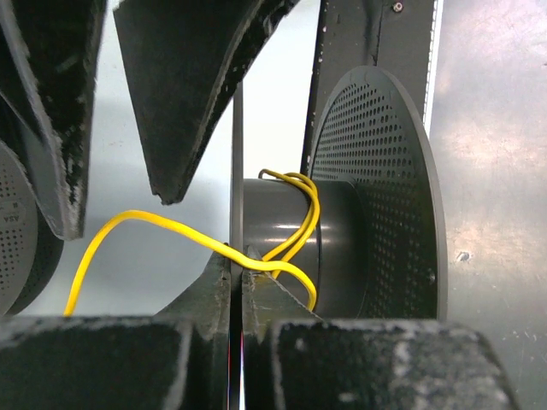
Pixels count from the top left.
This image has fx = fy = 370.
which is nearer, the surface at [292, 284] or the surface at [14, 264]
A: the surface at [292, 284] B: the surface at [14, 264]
A
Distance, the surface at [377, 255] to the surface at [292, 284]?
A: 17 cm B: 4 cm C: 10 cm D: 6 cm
B
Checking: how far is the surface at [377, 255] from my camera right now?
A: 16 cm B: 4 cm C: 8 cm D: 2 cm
A
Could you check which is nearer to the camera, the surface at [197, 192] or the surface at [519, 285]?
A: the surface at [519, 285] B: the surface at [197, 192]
B
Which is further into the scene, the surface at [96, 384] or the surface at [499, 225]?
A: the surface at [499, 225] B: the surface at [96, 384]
A
